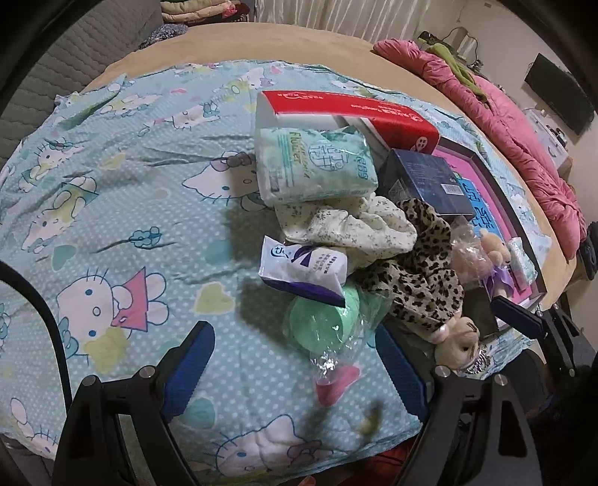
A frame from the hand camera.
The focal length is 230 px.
**Question:** does the camera sit more than 0.2 m from the green wrapped ball @ (321, 325)
**Answer:** No.

**Question:** Estimate the camera's range to the large green tissue pack @ (314, 164). (Unit: meters)
**Answer:** 0.126

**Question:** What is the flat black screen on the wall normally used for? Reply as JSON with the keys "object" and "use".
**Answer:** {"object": "flat black screen", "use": "watching videos or TV programmes"}

**Question:** distance between the green wrapped ball @ (321, 325) and the pale floral cloth @ (348, 228) in meters?
**Answer:** 0.056

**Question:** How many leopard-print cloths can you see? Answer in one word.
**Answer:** One

**Question:** what depth is the pale floral cloth @ (348, 228) at
(Unit: meters)
**Answer:** 0.123

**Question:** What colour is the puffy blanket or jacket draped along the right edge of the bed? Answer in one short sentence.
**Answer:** It is pink.

